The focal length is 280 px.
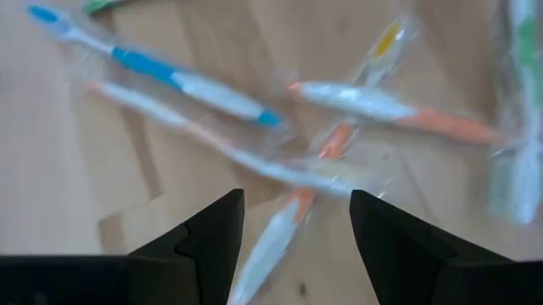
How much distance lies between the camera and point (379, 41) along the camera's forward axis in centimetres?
16.4

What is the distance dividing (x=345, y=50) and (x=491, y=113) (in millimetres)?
87

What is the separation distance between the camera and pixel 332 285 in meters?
0.140

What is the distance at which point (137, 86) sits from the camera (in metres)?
0.177

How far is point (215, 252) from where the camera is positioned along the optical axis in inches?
2.80

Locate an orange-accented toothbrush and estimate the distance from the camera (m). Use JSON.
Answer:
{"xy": [292, 215], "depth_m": 0.149}

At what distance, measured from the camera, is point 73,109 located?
0.589 feet

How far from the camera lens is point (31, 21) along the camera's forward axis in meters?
0.199

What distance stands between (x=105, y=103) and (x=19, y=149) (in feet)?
0.209

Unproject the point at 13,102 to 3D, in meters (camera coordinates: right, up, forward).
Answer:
(-0.175, 0.035, 0.186)

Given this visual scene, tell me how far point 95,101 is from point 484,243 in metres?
0.239

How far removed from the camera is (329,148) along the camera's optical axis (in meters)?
0.155

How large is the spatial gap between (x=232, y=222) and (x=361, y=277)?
0.088 metres

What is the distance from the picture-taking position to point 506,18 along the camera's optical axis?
6.07 inches

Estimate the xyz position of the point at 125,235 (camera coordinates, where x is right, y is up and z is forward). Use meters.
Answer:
(-0.084, -0.047, 0.158)

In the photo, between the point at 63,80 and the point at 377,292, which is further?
the point at 63,80

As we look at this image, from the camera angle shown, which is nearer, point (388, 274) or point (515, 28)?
point (388, 274)

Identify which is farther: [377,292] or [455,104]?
[455,104]
